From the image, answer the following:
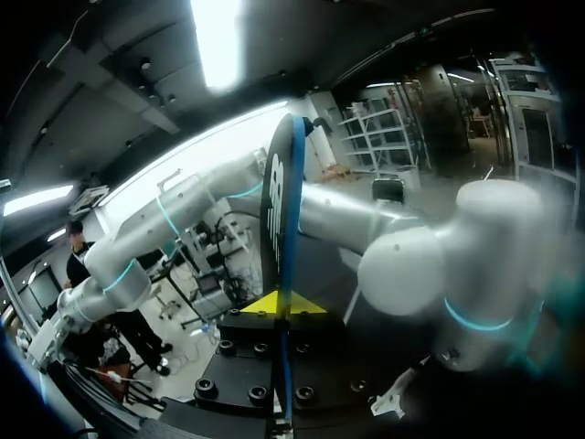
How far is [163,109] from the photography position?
8.789 feet

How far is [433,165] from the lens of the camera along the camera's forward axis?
9.113 ft

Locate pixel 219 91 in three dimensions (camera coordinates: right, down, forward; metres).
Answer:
(-1.517, -2.976, 3.492)

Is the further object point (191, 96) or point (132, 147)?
point (132, 147)

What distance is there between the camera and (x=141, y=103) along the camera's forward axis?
189.3 centimetres

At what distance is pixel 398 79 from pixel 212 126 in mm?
4352

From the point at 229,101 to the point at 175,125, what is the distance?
148.5 cm

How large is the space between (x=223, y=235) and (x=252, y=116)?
299.3 cm

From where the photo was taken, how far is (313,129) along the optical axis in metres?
4.49

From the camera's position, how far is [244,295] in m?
2.01

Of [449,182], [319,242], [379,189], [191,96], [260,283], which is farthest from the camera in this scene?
[191,96]

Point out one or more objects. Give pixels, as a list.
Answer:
- insole [281, 210]

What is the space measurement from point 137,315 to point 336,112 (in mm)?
5874

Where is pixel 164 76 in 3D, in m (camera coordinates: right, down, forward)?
(-1.956, -2.339, 1.975)

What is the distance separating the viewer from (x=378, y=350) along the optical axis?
1.293ft

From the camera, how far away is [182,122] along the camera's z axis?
12.567ft

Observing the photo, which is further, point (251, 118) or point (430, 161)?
point (251, 118)

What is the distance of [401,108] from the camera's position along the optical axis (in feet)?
8.12
